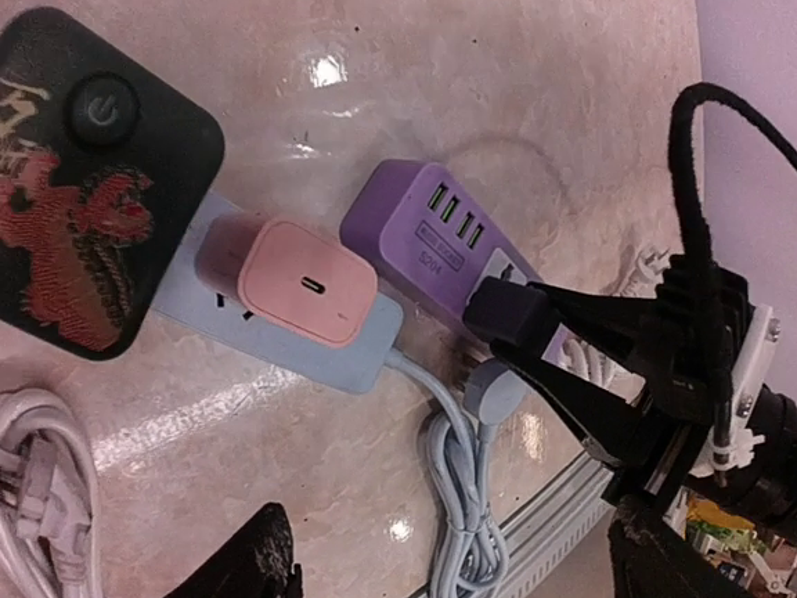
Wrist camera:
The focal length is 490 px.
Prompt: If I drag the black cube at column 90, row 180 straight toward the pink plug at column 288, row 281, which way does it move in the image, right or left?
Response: right

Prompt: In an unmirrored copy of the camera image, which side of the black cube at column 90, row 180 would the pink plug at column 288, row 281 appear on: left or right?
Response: right

